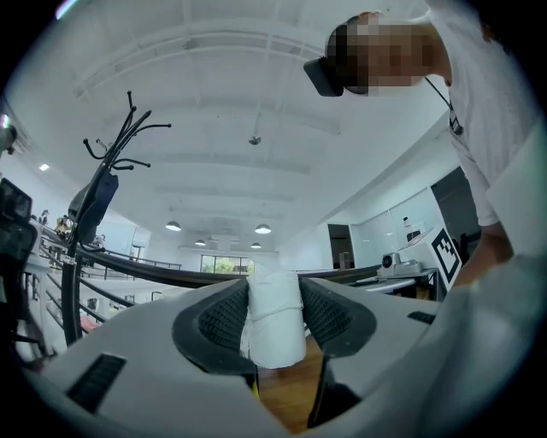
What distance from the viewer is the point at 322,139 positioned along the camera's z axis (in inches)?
110.58

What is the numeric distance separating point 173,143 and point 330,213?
4541mm

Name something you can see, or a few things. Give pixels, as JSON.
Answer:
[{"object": "roll", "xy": [276, 322]}]

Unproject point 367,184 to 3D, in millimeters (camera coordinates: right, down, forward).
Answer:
(1751, -643, 2036)

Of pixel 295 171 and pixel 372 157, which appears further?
pixel 295 171

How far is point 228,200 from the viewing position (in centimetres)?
503.3

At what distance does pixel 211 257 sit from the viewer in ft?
20.48

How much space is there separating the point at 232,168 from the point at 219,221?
10.433ft

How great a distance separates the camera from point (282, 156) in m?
3.39

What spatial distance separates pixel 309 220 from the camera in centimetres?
411.1

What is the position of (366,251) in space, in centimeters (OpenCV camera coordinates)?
(328.7, 116.5, 392.3)

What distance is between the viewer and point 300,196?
192.99 inches

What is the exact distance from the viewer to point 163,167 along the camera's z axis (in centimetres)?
322.3

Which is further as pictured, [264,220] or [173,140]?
[264,220]

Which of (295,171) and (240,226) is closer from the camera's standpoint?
(295,171)

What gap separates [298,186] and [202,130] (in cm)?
343.2

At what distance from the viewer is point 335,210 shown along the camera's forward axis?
309.3 centimetres

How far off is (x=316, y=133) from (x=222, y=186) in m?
3.45
